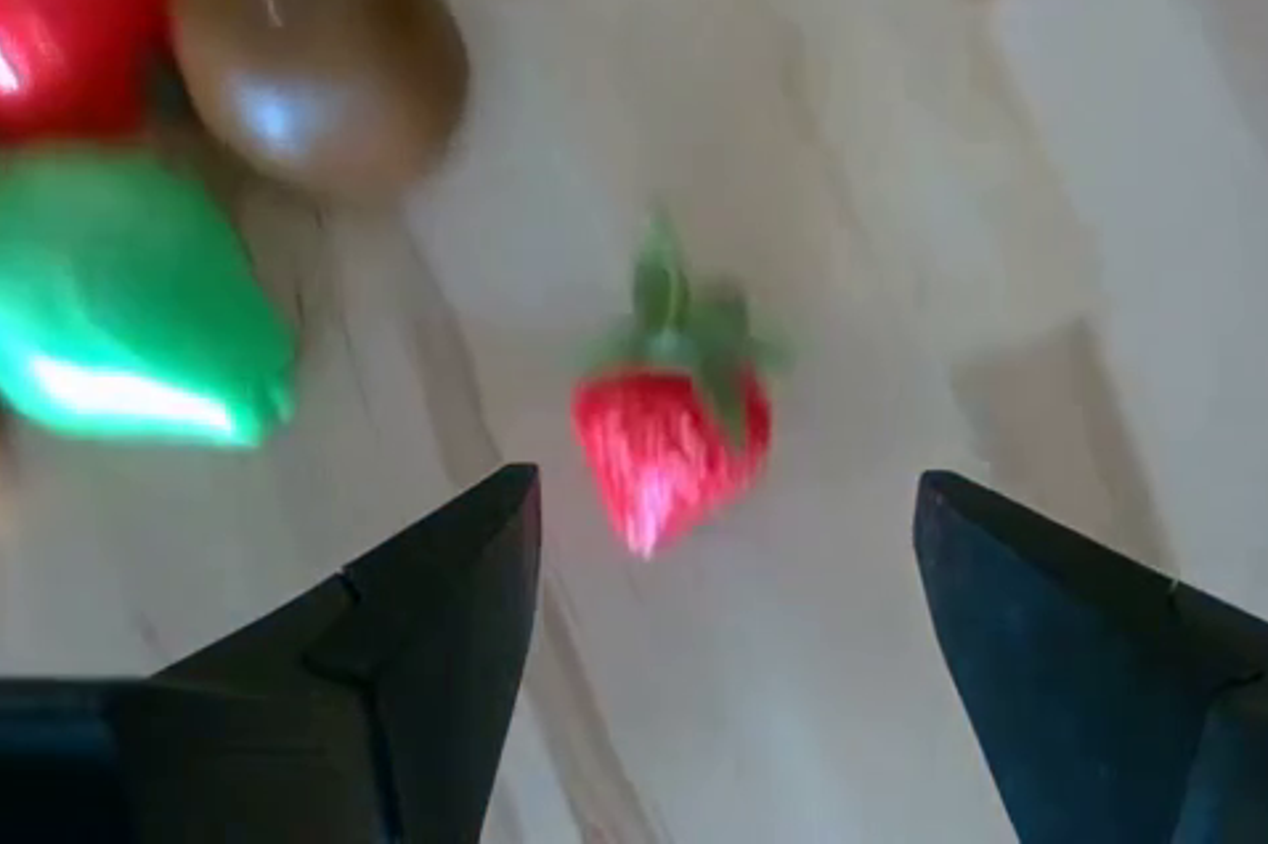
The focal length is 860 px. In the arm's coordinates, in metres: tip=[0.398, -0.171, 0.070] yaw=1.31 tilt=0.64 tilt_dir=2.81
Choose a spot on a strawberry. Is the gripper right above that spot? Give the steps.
Strawberry: pixel (669, 431)
Spot straight below the gripper: (698, 556)
Offset right in the picture ≈ -0.007 m
Offset up in the picture ≈ 0.016 m
Picture right, in the arm's axes = (cos(yaw), sin(yaw)) = (cos(1.31), sin(1.31)) = (0.258, 0.966)
Picture up, in the arm's axes = (-sin(yaw), cos(yaw)) = (-0.966, 0.258)
Move = offset right · picture right + offset up · picture up = -0.007 · (0.258, 0.966) + 0.016 · (-0.966, 0.258) = (-0.017, -0.003) m
New position = tip + move = (0.398, -0.171) + (-0.017, -0.003) = (0.381, -0.174) m
Length of the move = √((-0.017)² + (-0.003)²) = 0.017 m
Lined up (within 0.02 m)? 0.017 < 0.02, so yes
